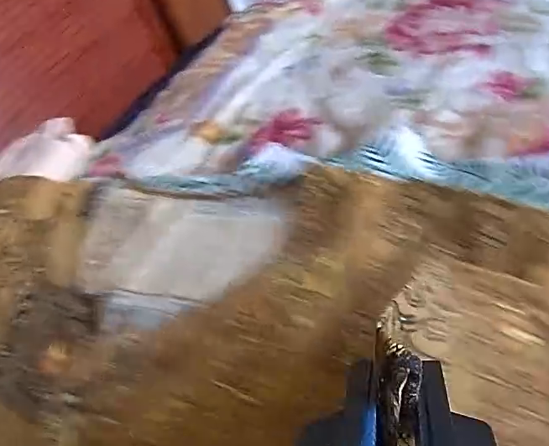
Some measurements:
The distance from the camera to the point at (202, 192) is 0.313 metres.
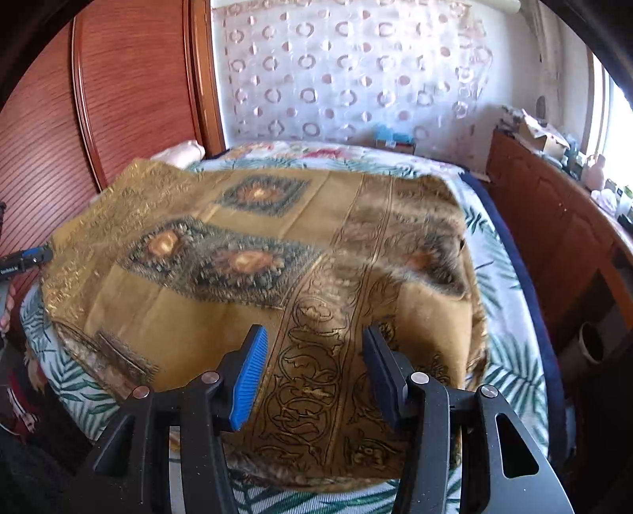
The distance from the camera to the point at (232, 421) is 0.060 metres.
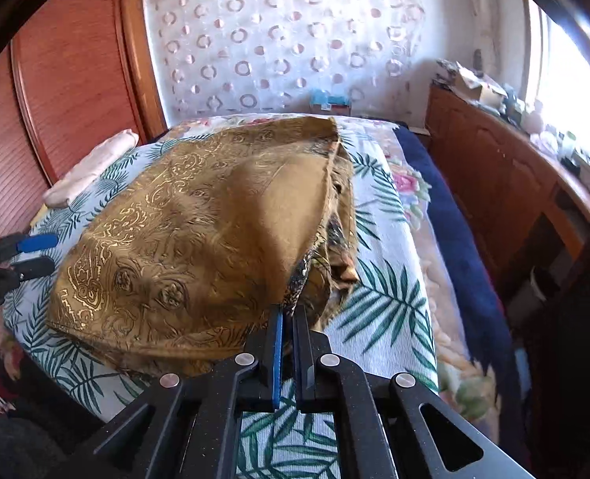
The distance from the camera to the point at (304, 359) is 0.077 metres.
